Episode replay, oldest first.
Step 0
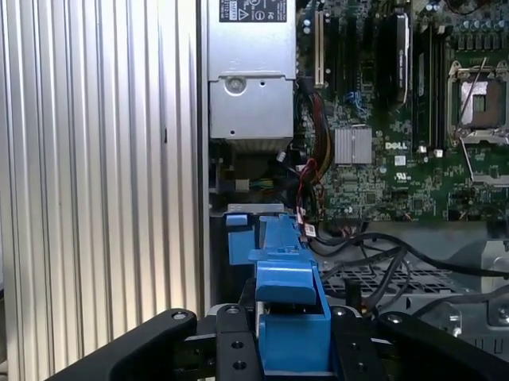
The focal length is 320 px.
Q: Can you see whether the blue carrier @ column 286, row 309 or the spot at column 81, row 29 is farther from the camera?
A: spot at column 81, row 29
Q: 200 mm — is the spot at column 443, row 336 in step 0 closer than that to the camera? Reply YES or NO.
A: YES.
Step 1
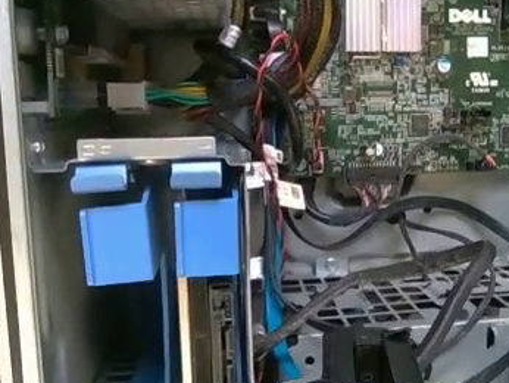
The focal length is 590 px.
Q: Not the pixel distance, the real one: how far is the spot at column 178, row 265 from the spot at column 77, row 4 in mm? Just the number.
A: 99
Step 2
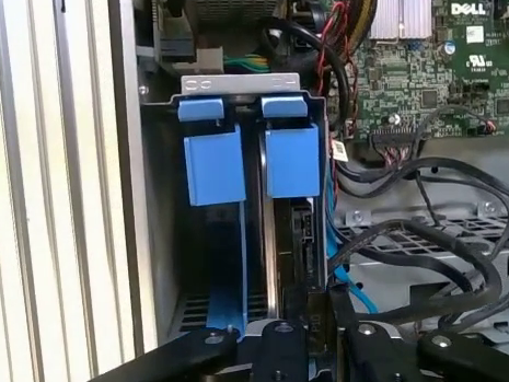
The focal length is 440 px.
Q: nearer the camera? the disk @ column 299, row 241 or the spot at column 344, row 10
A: disk @ column 299, row 241
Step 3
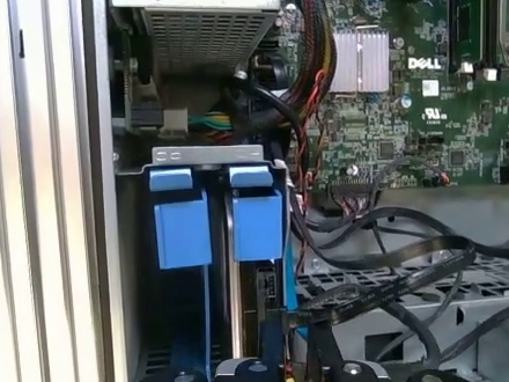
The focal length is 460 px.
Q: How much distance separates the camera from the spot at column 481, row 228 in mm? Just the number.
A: 371
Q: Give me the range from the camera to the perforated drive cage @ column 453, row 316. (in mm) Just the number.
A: 271
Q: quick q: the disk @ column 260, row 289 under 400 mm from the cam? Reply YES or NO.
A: YES.
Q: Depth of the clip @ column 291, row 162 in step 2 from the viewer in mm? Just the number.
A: 165
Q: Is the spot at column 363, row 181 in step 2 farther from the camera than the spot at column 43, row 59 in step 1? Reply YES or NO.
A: YES.
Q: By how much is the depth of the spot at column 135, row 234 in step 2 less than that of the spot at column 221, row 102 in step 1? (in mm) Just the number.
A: 119
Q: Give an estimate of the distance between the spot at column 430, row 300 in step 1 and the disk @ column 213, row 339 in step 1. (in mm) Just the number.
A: 142
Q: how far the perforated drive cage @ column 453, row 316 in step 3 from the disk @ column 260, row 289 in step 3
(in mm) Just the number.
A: 143
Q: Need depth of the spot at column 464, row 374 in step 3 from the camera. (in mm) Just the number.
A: 271
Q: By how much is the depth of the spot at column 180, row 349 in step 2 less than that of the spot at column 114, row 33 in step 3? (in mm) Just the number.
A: 76
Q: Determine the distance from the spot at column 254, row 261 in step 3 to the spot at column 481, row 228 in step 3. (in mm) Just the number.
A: 258
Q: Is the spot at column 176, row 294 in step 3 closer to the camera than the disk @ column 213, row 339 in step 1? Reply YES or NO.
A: NO.
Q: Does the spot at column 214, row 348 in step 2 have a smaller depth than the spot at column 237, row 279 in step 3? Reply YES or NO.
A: YES.
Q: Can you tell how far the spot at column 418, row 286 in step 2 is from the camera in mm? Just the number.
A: 237
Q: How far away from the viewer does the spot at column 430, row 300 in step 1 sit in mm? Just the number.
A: 303
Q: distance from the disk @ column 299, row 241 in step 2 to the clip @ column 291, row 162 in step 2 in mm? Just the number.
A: 33
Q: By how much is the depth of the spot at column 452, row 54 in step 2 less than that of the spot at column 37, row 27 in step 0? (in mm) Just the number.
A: 93
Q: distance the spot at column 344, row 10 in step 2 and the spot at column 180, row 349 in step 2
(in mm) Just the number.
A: 198
